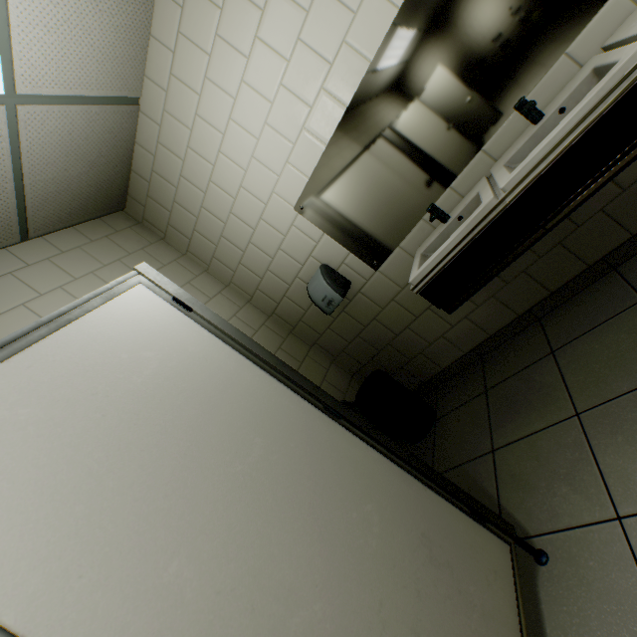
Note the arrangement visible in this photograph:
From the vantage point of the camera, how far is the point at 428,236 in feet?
7.29

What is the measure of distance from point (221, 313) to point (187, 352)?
1.81 meters

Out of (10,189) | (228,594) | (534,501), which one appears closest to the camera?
(228,594)

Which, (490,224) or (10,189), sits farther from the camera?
(10,189)

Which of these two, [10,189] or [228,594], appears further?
[10,189]

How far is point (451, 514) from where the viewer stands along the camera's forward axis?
3.91 ft

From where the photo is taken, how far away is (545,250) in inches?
79.9

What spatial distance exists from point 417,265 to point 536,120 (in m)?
0.90

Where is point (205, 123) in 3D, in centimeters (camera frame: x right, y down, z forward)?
(-82, -142, 232)

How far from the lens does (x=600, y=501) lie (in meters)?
1.25

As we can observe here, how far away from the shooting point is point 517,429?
1817 millimetres

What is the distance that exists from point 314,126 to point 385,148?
19.5 inches

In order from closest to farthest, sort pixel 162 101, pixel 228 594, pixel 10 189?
pixel 228 594, pixel 10 189, pixel 162 101

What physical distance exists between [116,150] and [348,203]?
1868 millimetres

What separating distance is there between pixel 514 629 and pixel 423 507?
16.8 inches

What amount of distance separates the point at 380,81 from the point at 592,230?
1531 mm

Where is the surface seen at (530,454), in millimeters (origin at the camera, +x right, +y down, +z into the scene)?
(1096, 701, 1643)

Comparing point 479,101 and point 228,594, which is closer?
point 228,594

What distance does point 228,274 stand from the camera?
301 centimetres

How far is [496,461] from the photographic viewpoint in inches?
71.0

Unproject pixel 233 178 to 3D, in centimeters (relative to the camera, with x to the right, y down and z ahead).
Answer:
(-66, -109, 248)

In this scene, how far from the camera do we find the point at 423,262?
1981 mm

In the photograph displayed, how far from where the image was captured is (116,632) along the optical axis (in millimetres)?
614
